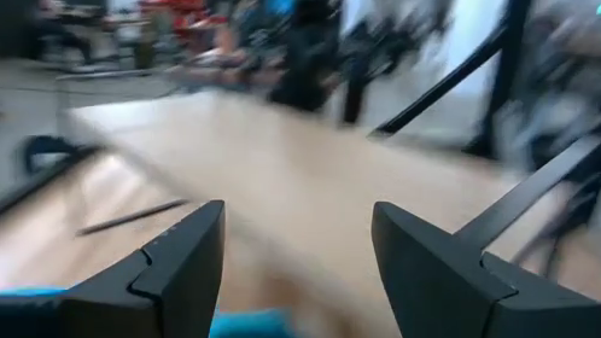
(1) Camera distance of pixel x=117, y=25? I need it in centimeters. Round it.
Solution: About 395 centimeters
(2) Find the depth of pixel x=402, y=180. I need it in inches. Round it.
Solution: About 11 inches
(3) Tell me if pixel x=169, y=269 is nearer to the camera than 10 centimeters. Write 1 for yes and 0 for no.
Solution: 1
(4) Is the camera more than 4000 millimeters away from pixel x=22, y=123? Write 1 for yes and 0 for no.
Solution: 0
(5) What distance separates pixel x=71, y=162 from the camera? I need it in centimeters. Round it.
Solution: About 58 centimeters
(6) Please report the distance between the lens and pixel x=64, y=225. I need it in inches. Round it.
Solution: About 17 inches
